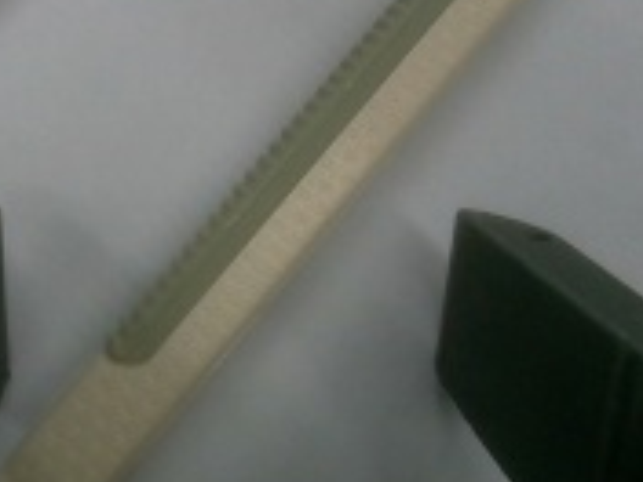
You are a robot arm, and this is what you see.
The ribbed bottom bar at x=374, y=74 and the spot at x=71, y=436 are 6.5cm apart.
The depth of the ribbed bottom bar at x=374, y=74 is 11.5cm.
distance from the spot at x=144, y=454 to the spot at x=56, y=235 is roughly 3.2cm
